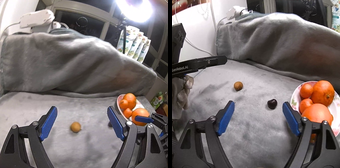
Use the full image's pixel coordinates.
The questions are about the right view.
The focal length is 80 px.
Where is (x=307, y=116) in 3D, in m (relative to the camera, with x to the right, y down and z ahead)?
(0.083, 0.054, 0.100)

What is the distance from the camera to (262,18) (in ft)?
0.637

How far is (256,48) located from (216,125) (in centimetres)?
27.0

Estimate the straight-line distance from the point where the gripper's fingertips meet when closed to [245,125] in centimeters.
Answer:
8.1

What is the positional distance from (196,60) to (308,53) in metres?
0.259

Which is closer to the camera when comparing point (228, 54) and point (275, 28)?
point (275, 28)

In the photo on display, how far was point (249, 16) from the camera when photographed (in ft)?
0.677

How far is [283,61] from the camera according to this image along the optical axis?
0.825ft

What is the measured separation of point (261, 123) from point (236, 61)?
315 millimetres

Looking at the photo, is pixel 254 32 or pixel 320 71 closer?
pixel 320 71

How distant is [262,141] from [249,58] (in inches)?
12.38

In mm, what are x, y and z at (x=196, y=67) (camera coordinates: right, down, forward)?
(-92, -24, 95)

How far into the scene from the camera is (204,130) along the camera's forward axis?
0.057 m

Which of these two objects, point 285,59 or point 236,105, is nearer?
point 236,105

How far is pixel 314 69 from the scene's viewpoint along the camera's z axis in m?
0.201

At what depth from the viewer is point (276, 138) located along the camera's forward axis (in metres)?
0.139

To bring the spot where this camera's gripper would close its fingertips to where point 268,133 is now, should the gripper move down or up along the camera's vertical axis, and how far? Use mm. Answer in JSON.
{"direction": "down", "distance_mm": 77}

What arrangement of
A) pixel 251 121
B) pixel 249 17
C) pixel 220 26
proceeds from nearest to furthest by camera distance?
pixel 251 121 < pixel 249 17 < pixel 220 26

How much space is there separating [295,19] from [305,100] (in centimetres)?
21.7

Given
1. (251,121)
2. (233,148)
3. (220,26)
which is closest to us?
(233,148)

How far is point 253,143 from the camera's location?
13.5cm

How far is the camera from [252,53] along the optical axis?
11.83 inches

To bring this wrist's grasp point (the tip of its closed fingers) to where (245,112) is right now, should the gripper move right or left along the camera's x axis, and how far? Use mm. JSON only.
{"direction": "left", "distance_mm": 31}

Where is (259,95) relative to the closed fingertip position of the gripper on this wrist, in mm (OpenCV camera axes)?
(7, 0, 96)

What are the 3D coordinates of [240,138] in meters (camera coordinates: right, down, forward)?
(-0.034, 0.123, 0.145)

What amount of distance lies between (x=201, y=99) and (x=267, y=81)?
24.4 centimetres

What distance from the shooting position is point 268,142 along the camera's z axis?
0.135m
